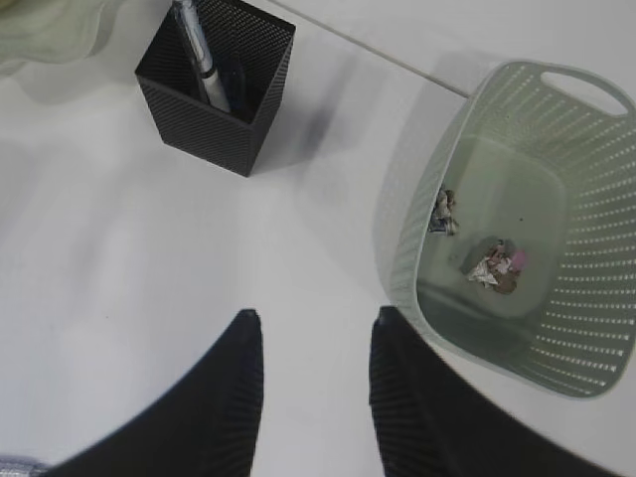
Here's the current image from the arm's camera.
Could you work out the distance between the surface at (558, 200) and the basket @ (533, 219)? 0.030 meters
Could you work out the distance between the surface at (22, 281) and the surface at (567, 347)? 0.389 meters
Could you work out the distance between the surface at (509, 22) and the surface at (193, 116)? 0.318 meters
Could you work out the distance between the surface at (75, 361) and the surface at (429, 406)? 0.329 meters
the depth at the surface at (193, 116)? 0.303 meters
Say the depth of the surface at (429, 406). 0.077 meters
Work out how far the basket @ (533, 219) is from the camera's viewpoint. 0.413 meters
